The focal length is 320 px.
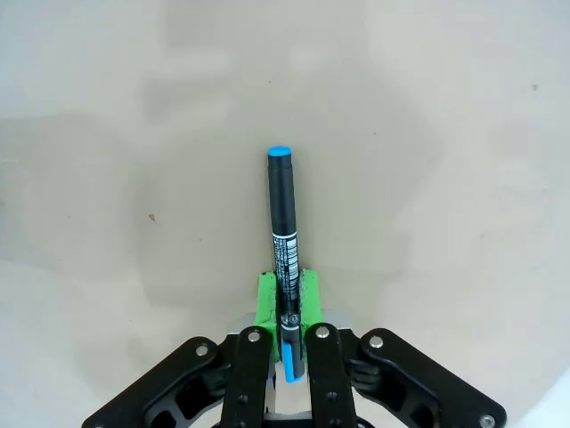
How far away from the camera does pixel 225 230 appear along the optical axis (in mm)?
140

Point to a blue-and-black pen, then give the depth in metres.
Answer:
[282, 224], 0.129 metres

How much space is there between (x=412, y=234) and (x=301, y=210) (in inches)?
2.27

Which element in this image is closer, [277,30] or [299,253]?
[277,30]

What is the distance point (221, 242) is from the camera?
0.466ft

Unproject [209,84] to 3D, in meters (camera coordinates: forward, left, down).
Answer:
(0.113, 0.029, -0.052)

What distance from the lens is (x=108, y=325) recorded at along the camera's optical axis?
15.8cm

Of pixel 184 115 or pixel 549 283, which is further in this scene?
pixel 549 283

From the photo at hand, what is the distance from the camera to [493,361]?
0.22m

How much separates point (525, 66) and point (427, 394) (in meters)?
0.15

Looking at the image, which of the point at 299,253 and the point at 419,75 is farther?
the point at 299,253

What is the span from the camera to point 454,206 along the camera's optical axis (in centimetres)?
14.6

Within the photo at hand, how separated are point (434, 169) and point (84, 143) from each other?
0.15 meters

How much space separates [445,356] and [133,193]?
222 mm

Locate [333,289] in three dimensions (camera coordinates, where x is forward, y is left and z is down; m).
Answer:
(0.159, -0.024, 0.034)

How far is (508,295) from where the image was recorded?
0.18 metres

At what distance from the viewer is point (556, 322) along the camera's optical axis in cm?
21.2

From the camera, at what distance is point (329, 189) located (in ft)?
0.45
